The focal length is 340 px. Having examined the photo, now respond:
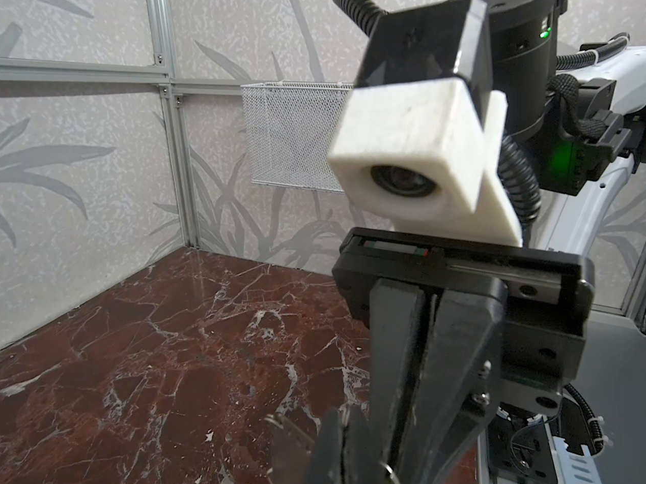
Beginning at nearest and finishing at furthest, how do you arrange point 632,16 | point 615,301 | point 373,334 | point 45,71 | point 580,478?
1. point 373,334
2. point 580,478
3. point 632,16
4. point 45,71
5. point 615,301

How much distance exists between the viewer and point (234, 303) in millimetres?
680

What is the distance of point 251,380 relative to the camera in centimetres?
51.1

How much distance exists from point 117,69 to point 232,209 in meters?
0.363

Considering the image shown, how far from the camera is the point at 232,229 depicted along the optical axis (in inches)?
36.64

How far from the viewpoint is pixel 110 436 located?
17.25 inches

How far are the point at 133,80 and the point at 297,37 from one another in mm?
350

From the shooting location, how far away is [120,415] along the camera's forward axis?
463mm

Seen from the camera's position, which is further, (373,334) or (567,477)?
(567,477)

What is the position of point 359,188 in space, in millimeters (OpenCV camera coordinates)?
(12, -16, 107)

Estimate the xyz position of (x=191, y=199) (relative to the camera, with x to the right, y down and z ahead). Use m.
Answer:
(-0.344, -0.106, 0.931)

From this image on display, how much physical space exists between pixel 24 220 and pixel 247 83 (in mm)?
471

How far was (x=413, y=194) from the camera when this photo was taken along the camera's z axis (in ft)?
0.325

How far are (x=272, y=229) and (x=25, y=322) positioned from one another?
1.605 feet

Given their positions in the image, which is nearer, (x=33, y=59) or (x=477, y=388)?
(x=477, y=388)

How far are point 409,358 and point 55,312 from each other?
2.505ft

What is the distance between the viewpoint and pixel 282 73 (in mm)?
732

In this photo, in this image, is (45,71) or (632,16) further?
(45,71)

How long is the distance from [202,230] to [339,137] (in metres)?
0.933

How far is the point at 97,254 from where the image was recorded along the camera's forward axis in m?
0.744

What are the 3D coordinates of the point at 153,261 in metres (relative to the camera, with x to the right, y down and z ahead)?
(-0.413, 0.044, 0.878)

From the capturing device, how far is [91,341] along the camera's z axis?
58.9 centimetres

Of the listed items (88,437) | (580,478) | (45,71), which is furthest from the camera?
(45,71)
